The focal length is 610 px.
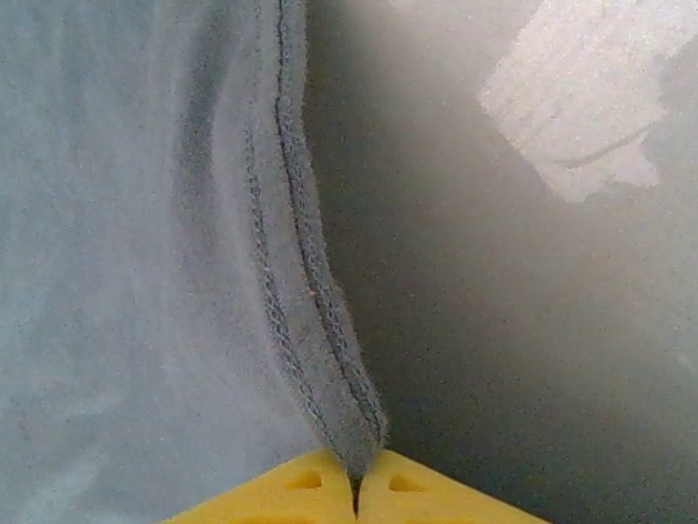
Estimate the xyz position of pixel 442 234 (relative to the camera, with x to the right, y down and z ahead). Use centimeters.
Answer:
(2.4, -0.7, 15.3)

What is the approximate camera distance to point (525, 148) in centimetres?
13.8

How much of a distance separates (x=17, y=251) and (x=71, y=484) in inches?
4.21

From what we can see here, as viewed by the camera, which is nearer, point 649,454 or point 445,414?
point 649,454

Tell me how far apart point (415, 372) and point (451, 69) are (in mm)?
80

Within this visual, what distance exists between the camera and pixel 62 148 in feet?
0.730

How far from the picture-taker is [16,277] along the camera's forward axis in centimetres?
25.4

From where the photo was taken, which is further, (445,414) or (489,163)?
(445,414)

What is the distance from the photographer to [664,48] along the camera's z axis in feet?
0.392

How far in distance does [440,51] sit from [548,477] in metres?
0.110

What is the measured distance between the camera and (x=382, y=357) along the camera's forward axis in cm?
17.2

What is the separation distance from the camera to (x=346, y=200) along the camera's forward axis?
0.165 meters

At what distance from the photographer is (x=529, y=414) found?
153mm

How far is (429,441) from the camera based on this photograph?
17.0cm

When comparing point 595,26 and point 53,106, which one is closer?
point 595,26

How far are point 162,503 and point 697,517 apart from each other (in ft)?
0.615

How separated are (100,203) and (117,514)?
0.437ft

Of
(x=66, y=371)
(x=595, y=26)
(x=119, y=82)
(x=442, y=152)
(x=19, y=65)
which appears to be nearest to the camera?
(x=595, y=26)

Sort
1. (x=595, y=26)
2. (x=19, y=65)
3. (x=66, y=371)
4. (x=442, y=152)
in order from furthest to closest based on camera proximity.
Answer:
(x=66, y=371) > (x=19, y=65) > (x=442, y=152) > (x=595, y=26)

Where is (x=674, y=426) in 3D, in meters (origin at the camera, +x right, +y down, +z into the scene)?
(0.074, 0.037, 0.136)

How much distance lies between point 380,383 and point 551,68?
0.095m

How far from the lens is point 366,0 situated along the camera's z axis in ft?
0.489

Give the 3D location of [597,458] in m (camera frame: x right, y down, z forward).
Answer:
(0.061, 0.048, 0.146)
